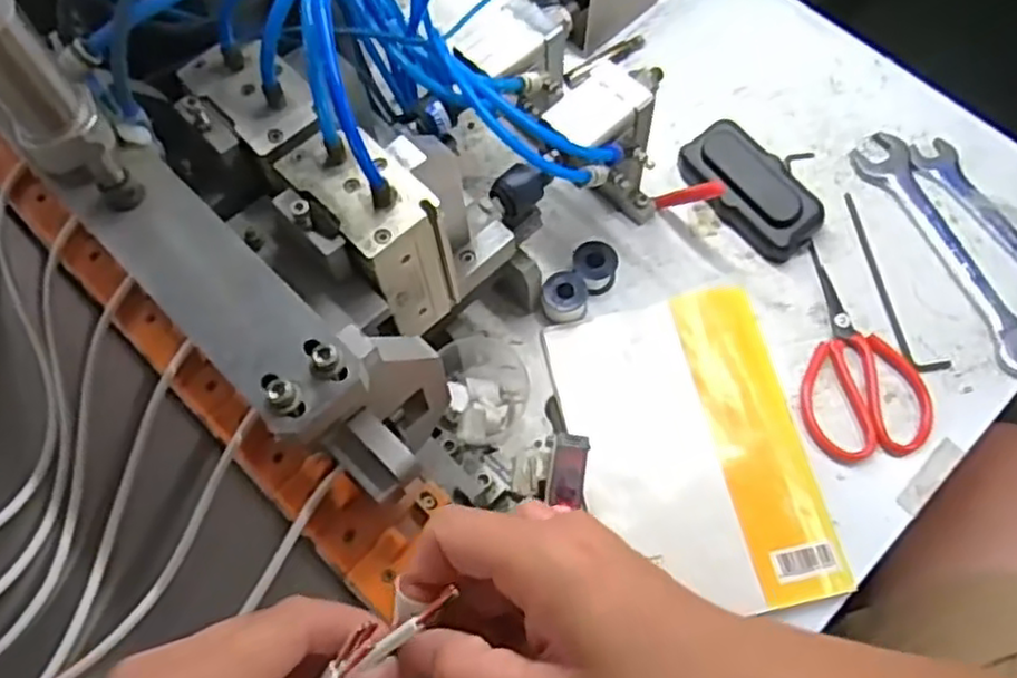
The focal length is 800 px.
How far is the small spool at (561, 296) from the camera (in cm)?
53.3
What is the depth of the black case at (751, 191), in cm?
55.6
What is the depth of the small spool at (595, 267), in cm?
53.6
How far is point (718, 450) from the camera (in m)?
0.490
